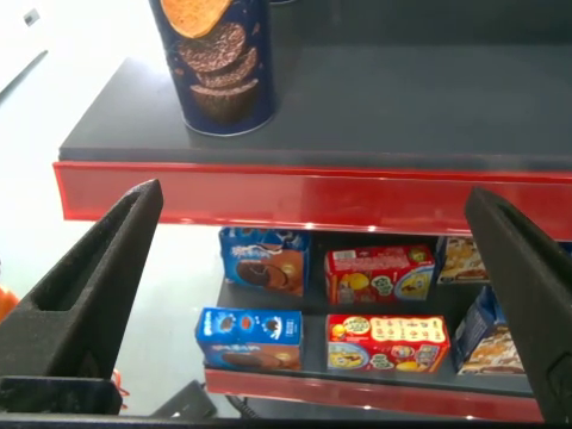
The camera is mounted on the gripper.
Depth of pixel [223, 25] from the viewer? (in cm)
roughly 20 centimeters

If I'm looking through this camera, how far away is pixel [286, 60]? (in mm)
roughly 304 millimeters

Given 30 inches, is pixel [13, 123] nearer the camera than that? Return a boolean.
false

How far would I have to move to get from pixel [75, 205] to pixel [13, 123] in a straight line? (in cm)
roughly 206 centimeters

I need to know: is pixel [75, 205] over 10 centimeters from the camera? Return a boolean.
true

